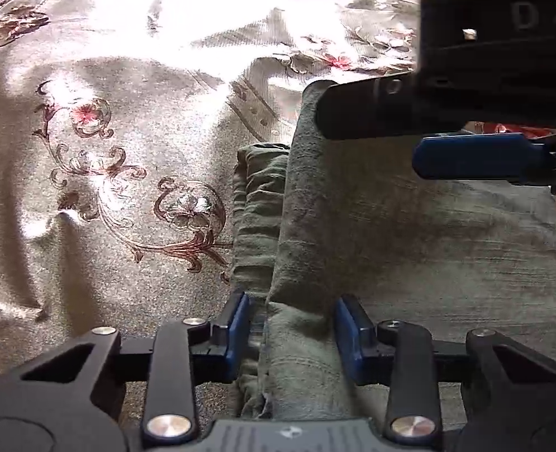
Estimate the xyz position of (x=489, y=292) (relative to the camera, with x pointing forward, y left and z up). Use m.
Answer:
(0.185, -0.103, -0.033)

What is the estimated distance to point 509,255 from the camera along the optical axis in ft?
0.654

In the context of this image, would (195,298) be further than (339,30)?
No

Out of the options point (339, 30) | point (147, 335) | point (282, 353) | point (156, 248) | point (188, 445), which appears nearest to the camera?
point (188, 445)

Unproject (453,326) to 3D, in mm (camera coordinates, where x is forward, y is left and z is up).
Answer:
(166, -75, -44)

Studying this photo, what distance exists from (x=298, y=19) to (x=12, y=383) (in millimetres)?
416

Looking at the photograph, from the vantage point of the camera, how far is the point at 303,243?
0.523 ft

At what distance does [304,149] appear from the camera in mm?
174

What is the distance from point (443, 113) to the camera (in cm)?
9.8

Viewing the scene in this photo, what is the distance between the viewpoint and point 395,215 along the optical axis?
19.1 centimetres

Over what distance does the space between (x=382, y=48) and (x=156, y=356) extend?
388 mm

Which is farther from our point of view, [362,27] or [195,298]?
[362,27]

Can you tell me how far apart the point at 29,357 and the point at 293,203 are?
0.127 m

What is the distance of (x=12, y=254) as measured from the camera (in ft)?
0.553

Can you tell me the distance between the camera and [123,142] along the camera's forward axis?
0.744ft

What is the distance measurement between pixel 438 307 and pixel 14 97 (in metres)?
0.283

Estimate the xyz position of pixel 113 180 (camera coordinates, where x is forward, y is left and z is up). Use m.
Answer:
(0.207, 0.086, 0.023)

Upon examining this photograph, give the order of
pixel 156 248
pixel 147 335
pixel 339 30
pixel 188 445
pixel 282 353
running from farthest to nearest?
pixel 339 30 > pixel 156 248 > pixel 147 335 > pixel 282 353 > pixel 188 445

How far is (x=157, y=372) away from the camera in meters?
0.080

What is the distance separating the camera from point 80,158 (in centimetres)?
21.2

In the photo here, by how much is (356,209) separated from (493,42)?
0.356 ft

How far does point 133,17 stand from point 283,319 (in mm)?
325

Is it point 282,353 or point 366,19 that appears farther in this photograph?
point 366,19
